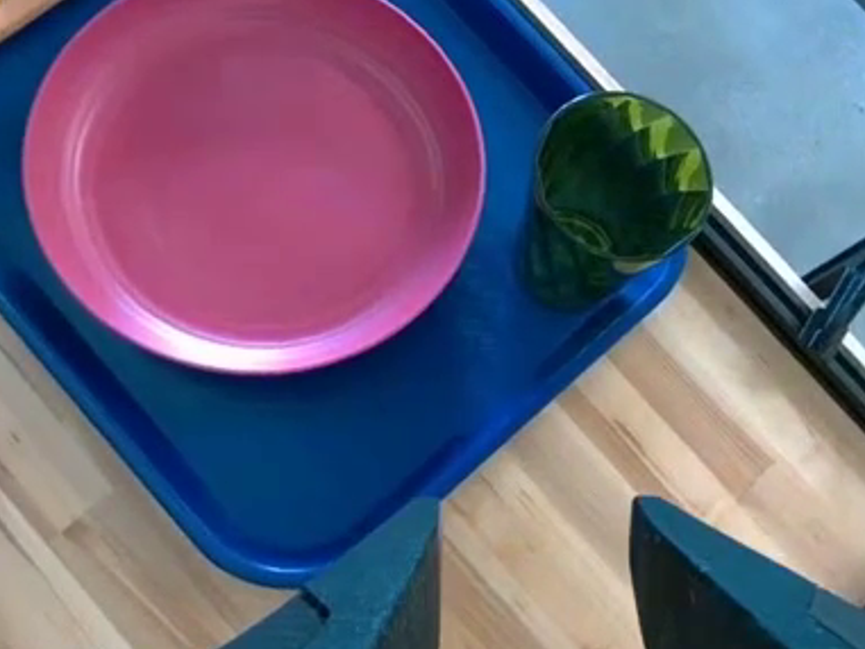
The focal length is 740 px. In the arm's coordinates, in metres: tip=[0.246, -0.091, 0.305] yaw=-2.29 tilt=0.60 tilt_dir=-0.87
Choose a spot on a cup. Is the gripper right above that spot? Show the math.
Cup: at (625, 175)
Going straight down, the gripper lands at: (435, 563)
Gap right in the image ≈ 0.094 m
Gap up in the image ≈ 0.201 m
Image right, in the arm's axes = (cos(yaw), sin(yaw)) = (cos(-2.29), sin(-2.29)) = (-0.659, -0.752)
Image up, in the arm's axes = (-sin(yaw), cos(yaw)) = (0.752, -0.659)
Move = gap right · image right + gap up · image up = 0.094 · (-0.659, -0.752) + 0.201 · (0.752, -0.659) = (0.089, -0.203) m
Target = tip + move = (0.246, -0.091) + (0.089, -0.203) = (0.335, -0.294) m
Distance to move = √(0.089² + (-0.203)²) = 0.222 m
Lined up (within 0.02 m)? 0.222 ≥ 0.02, so no
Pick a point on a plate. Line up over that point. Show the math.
Plate: at (257, 157)
Going straight down, the gripper lands at: (435, 563)
Gap right in the image ≈ -0.112 m
Gap up in the image ≈ 0.236 m
Image right, in the arm's axes = (cos(yaw), sin(yaw)) = (cos(-2.29), sin(-2.29)) = (-0.659, -0.752)
Image up, in the arm's axes = (-sin(yaw), cos(yaw)) = (0.752, -0.659)
Move = gap right · image right + gap up · image up = -0.112 · (-0.659, -0.752) + 0.236 · (0.752, -0.659) = (0.251, -0.071) m
Target = tip + move = (0.246, -0.091) + (0.251, -0.071) = (0.497, -0.162) m
Distance to move = √(0.251² + (-0.071)²) = 0.261 m
Lined up before moving (within 0.02 m)? 0.261 ≥ 0.02, so no
